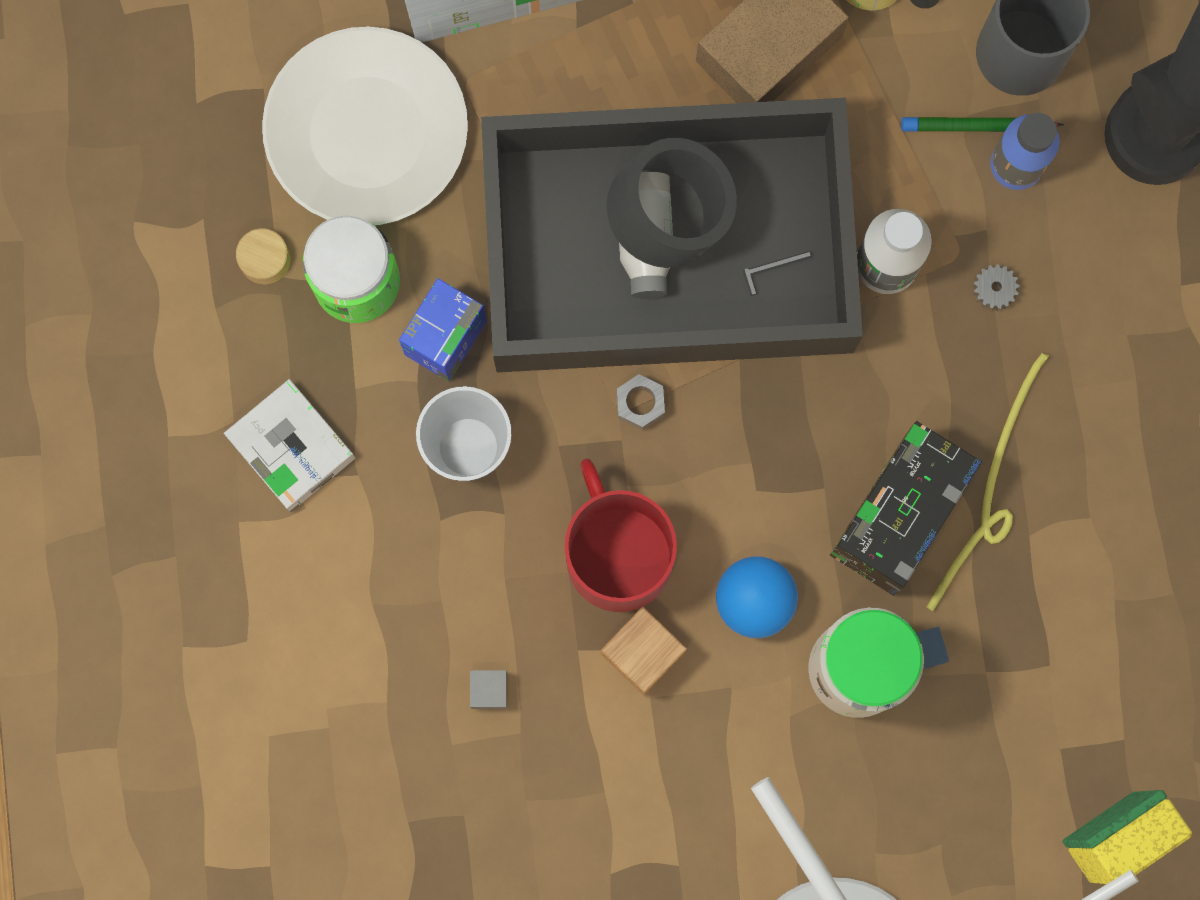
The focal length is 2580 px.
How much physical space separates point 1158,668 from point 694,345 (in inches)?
18.44

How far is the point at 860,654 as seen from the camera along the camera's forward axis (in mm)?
1988

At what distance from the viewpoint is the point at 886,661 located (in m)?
1.987

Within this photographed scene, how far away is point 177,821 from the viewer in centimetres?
211.0

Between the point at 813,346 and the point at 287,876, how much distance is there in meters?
0.611

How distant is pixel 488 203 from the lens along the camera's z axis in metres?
2.106

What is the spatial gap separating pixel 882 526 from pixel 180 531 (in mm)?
580

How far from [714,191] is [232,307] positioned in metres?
0.417

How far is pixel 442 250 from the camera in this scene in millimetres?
2179

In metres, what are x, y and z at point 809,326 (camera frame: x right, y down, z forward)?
(0.170, -0.100, 2.092)

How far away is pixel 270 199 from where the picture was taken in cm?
218.6

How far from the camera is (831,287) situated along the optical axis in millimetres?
2170

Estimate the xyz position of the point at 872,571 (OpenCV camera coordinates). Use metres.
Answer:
(0.220, 0.098, 2.082)

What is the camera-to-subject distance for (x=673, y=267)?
2128 mm
